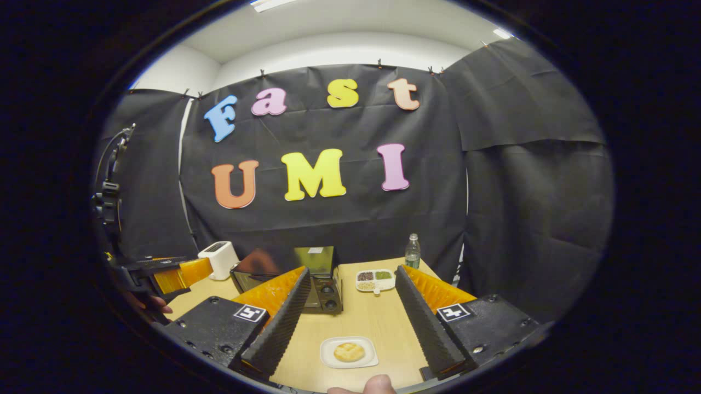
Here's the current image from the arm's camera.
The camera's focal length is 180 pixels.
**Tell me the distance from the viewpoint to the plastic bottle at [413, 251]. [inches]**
24.7 in

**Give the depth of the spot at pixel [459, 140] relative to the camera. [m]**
0.983 m

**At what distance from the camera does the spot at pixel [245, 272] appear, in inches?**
17.2 in

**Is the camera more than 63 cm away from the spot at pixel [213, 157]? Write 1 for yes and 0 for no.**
1

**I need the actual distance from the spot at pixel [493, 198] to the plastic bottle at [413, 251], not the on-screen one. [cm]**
61.6 cm

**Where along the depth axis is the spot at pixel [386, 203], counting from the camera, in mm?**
1018 mm

